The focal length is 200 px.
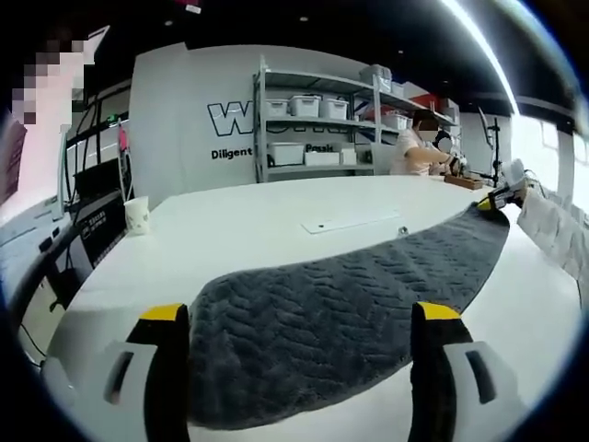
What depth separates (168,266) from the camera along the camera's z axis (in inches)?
9.87

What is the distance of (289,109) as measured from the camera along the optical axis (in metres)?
2.021

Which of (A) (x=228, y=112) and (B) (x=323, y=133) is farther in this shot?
(B) (x=323, y=133)

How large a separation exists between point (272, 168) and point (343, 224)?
6.136 ft

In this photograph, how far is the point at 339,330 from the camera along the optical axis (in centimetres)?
14.8

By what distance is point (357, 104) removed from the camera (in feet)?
8.875

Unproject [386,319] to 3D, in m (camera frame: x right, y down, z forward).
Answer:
(0.084, 0.094, 0.152)

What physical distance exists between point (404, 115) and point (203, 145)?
363.0 centimetres

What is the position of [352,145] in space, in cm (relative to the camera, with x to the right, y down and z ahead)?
(80.3, -109.4, 261.8)

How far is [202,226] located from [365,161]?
285.6 cm

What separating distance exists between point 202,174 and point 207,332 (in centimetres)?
253.6

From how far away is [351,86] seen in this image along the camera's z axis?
2099 millimetres

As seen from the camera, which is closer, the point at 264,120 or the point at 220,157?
the point at 264,120

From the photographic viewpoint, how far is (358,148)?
2.733 meters

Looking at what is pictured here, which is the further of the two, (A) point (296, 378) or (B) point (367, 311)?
(B) point (367, 311)

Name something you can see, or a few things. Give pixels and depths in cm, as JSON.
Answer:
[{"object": "person", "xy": [419, 147], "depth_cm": 117.6}, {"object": "paper cup", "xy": [136, 217], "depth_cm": 35.2}, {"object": "grey towel", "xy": [340, 308], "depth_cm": 17.2}, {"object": "white table", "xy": [248, 230], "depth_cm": 38.2}]

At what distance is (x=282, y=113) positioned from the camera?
6.488 feet

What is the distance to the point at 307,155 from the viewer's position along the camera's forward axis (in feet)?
7.456
